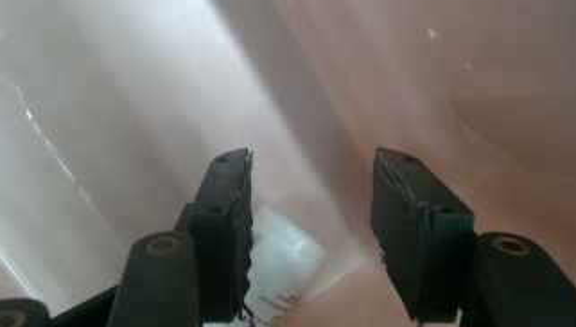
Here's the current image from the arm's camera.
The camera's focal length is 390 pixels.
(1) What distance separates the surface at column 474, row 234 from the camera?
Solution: approx. 2.9 inches
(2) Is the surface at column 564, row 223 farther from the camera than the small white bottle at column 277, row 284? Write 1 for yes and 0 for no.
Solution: 1
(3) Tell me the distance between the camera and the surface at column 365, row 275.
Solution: approx. 6.8 inches
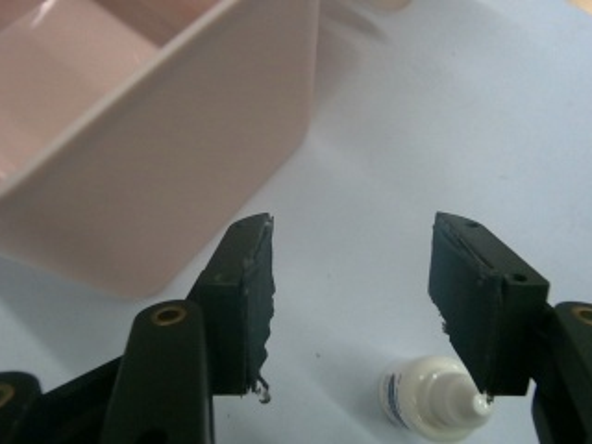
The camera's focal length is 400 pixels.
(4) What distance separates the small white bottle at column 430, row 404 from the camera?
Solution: approx. 5.3 inches
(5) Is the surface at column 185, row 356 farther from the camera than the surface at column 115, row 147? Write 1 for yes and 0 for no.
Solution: 0
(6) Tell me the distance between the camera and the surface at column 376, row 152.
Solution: approx. 9.4 inches
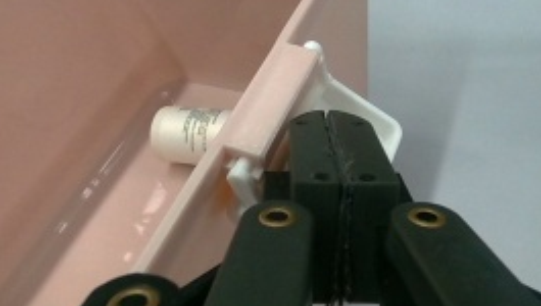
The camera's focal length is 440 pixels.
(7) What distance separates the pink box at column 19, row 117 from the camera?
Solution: approx. 8.8 inches
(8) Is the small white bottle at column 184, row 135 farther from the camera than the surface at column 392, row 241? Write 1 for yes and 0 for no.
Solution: 1
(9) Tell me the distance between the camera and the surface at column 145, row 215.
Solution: approx. 9.4 inches
